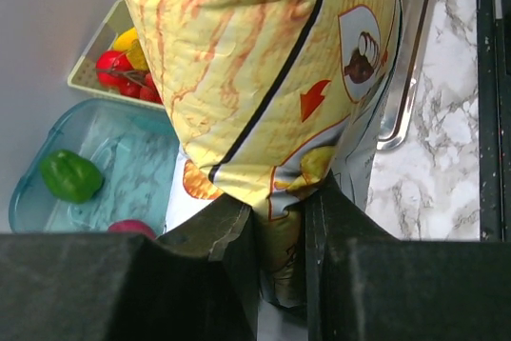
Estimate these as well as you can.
the green pepper, width
It measures about 96 mm.
camera to the white basket distance pls
Close to 748 mm.
If you stretched a string from the green pepper at (70, 176) straight to the white basket at (117, 22), how long would it be?
It comes to 325 mm.
